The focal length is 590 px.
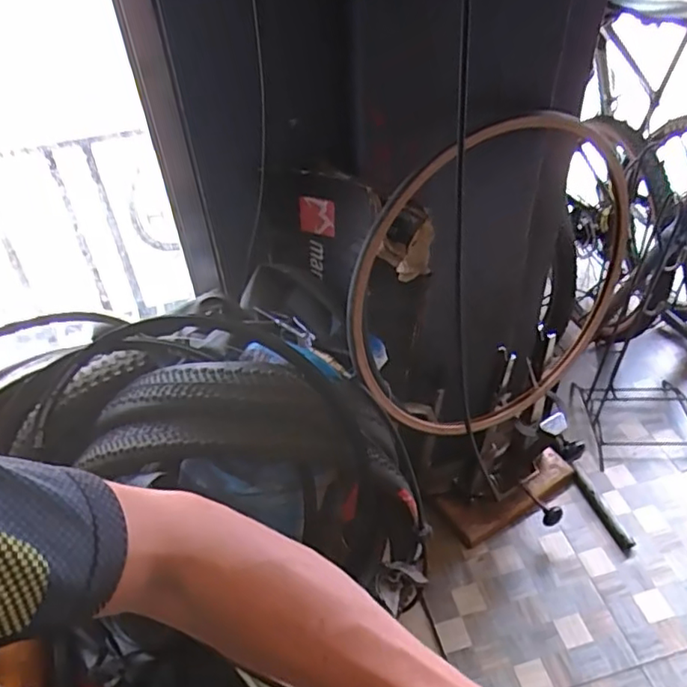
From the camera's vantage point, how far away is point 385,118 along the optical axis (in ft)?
3.343

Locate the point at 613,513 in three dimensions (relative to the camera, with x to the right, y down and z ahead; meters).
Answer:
(0.674, 0.426, 1.485)

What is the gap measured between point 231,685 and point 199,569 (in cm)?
82.9

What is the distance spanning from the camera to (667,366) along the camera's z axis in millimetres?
1846

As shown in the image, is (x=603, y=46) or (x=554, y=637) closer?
(x=554, y=637)

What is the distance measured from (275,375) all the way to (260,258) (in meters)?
0.324

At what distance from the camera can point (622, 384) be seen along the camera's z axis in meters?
1.745

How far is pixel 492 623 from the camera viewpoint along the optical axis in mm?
1329

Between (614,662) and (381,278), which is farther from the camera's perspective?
(614,662)

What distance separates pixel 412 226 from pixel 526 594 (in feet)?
3.030

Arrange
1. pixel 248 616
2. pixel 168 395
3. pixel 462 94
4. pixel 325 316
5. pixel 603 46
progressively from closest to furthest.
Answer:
pixel 248 616 < pixel 462 94 < pixel 168 395 < pixel 325 316 < pixel 603 46

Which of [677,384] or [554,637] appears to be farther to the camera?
[677,384]

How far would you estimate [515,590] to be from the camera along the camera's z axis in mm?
1381

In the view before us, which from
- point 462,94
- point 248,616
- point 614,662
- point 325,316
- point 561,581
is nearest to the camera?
point 248,616

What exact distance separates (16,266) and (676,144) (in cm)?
189.3

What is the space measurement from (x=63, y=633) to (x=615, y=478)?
1.338 meters

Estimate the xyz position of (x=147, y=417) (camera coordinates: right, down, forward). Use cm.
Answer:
(-32.6, 12.4, 98.7)

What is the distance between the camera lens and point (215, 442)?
3.172 ft

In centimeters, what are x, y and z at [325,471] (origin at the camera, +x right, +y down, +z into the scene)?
(-3.2, 23.0, 107.0)

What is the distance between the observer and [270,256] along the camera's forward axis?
3.864 feet

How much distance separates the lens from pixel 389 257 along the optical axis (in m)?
1.028

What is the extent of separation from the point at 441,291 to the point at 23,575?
0.994m

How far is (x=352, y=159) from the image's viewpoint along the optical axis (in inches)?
40.81
